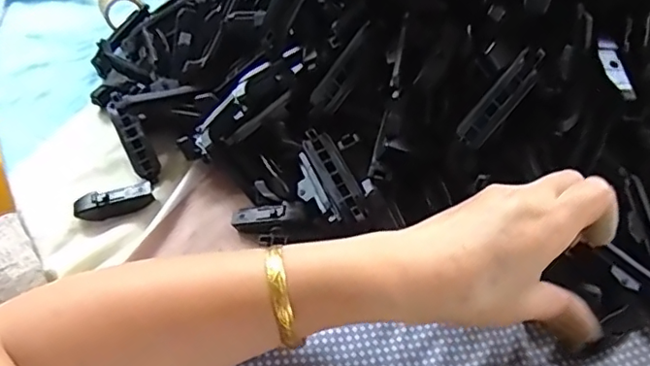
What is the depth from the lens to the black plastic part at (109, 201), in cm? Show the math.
Edges: (73, 212), (154, 196)
Actual size across the line of sight ~ 5.6 cm
Size in pixels = sqrt((154 - 73)**2 + (212 - 196)**2) = 83 px
Focal length ~ 550 px
Distance from the camera = focal length * actual size / size in pixels = 550 * 5.6 / 83 = 37.1 cm
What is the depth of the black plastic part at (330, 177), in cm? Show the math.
Edges: (311, 130), (359, 221)
Actual size across the line of sight ~ 6.4 cm
Size in pixels = sqrt((359 - 311)**2 + (221 - 130)**2) = 103 px
Distance from the camera = focal length * actual size / size in pixels = 550 * 6.4 / 103 = 34.2 cm
